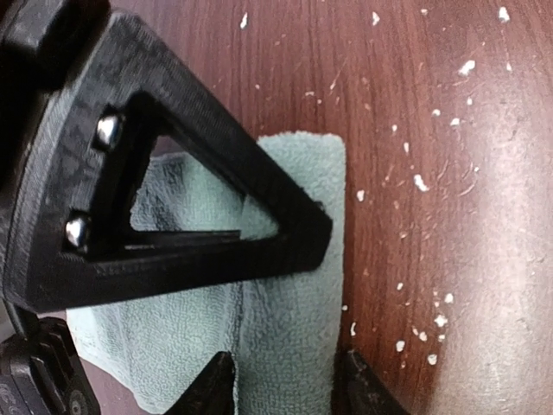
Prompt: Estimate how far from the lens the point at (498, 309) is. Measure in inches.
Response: ~3.0 in

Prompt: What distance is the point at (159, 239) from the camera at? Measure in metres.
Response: ~0.084 m

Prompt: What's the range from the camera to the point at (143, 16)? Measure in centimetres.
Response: ~16.1 cm

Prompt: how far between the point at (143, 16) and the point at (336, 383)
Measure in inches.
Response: ~9.8 in

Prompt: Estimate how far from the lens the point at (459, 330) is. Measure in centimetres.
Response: ~8.2 cm

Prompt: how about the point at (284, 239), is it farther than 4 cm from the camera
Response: yes

